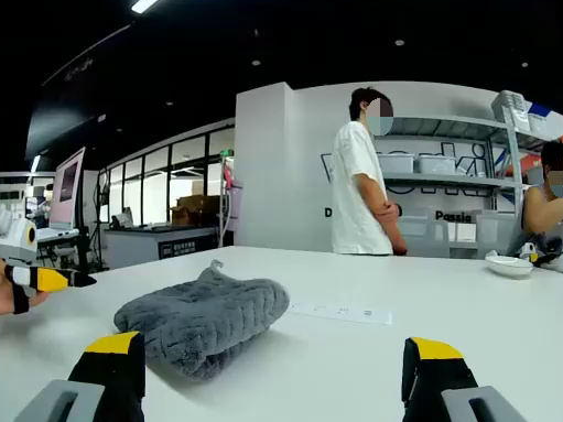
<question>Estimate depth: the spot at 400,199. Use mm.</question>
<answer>2316mm</answer>
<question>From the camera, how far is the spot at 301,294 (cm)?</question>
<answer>45.6cm</answer>
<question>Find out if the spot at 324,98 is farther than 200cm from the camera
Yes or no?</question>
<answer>yes</answer>
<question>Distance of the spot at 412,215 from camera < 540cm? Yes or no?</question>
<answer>yes</answer>
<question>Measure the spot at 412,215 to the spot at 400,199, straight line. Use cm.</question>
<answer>21.7cm</answer>
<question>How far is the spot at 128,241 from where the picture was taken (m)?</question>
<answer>2.073m</answer>
